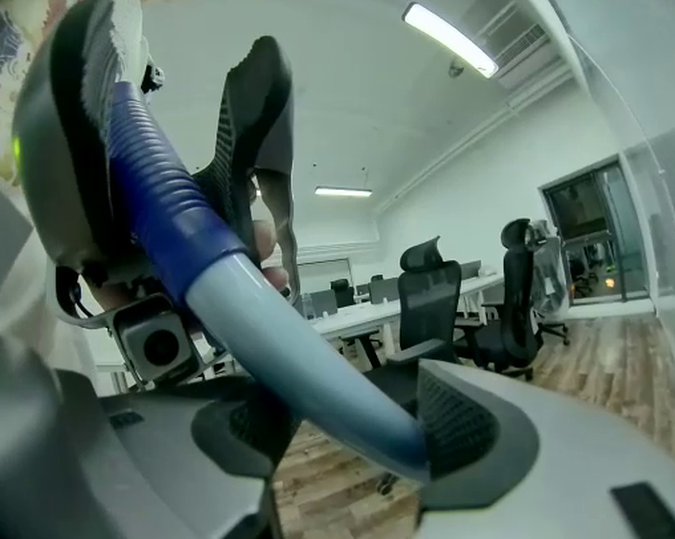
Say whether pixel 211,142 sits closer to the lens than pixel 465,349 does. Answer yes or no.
no
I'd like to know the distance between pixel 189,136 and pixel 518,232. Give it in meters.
4.48 m
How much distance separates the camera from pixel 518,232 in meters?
0.97 m
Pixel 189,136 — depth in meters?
2.59 m
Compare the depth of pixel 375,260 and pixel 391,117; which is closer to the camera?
pixel 391,117
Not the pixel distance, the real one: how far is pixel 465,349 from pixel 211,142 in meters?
4.51 m
